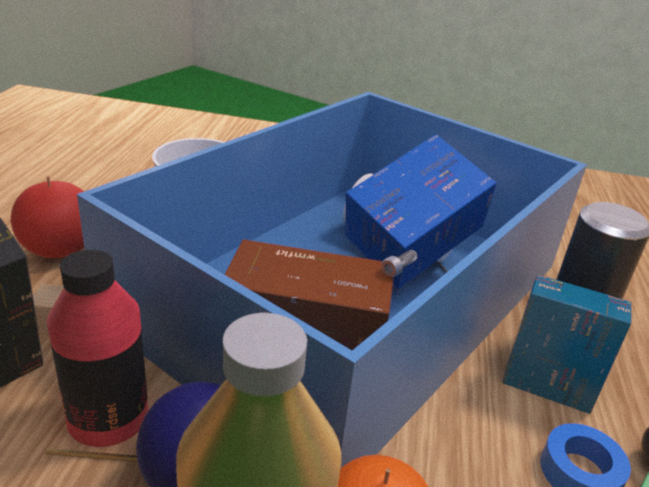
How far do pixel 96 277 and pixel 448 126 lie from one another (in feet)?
1.417

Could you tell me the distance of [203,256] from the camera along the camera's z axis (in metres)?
0.598

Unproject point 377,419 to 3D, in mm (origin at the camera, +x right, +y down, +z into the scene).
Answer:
(35, 115, 404)

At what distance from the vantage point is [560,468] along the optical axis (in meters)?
0.413

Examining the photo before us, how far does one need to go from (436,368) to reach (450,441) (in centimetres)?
5.3

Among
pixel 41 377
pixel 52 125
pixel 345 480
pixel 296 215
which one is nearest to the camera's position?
pixel 345 480

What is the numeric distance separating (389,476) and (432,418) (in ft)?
0.428

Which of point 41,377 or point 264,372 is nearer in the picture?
point 264,372

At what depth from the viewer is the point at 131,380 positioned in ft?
1.325

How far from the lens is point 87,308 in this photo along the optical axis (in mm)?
369

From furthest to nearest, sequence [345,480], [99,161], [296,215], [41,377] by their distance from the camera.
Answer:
[99,161] > [296,215] > [41,377] > [345,480]

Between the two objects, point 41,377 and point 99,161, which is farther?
point 99,161

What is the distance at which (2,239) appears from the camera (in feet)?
0.796

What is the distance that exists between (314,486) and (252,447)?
3.1cm

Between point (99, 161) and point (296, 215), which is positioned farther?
point (99, 161)

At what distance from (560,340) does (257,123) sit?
59.9 cm

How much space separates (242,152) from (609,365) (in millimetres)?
360

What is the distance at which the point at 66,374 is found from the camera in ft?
1.266

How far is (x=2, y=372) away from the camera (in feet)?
0.957

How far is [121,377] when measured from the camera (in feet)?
1.294

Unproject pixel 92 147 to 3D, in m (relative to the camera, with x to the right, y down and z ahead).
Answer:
(-0.305, -0.126, 0.812)

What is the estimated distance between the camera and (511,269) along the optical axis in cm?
52.7

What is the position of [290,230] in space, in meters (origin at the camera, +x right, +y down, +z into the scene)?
(-0.037, -0.015, 0.672)
